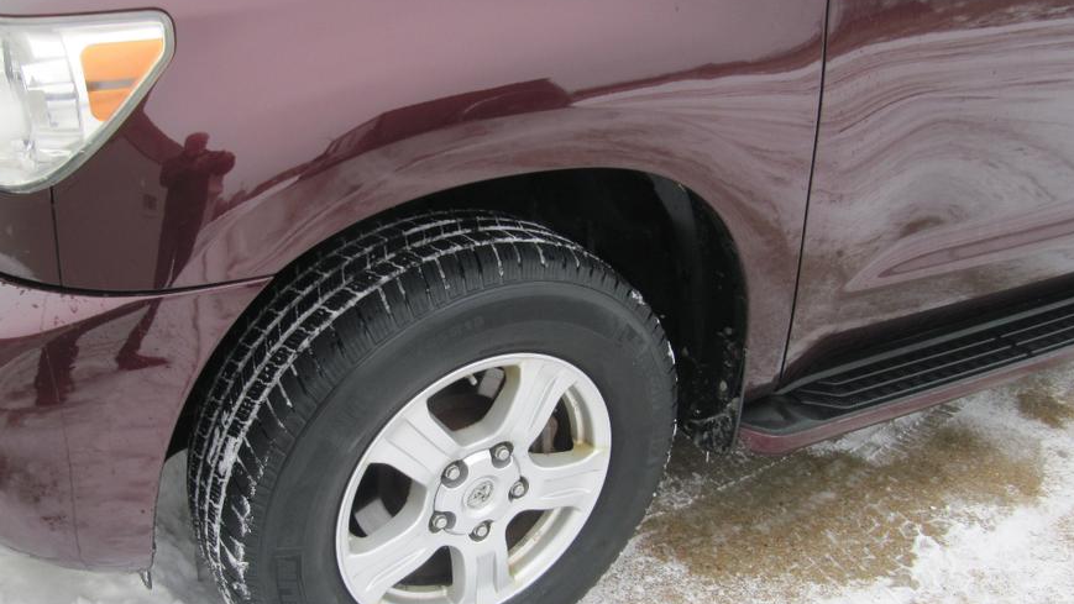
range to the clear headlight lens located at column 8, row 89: 1.92 m.
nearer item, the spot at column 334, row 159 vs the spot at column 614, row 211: The spot at column 334, row 159.
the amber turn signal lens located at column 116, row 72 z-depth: 1.90 m.
